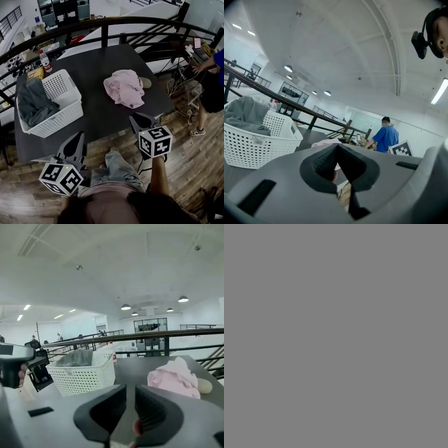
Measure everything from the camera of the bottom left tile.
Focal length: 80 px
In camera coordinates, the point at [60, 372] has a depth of 0.38 m.
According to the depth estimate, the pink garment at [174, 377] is 0.24 m from the camera.
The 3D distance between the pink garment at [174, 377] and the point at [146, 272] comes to 4.33 m.
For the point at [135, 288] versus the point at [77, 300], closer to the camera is the point at [77, 300].
